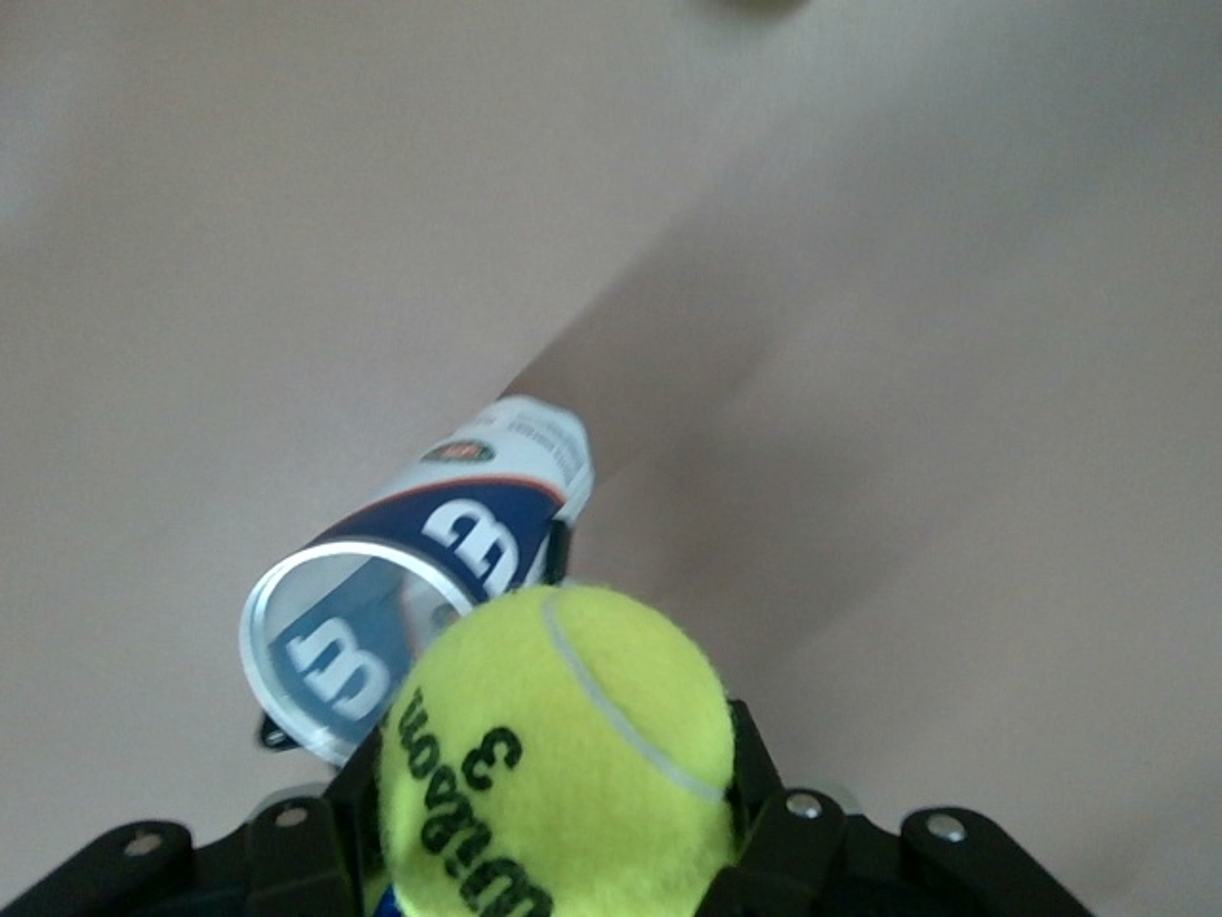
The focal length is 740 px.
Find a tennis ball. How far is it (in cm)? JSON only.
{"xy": [558, 763], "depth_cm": 11.0}
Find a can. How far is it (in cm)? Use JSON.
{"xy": [340, 619], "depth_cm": 25.6}
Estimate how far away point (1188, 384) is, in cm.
35.9
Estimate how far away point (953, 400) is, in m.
0.37
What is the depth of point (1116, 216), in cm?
33.8
